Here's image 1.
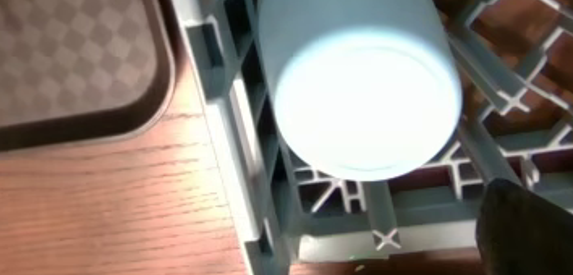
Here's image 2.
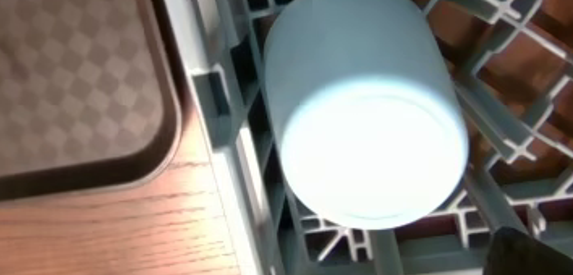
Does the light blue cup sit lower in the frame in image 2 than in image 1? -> yes
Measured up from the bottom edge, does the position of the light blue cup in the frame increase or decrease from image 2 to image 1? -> increase
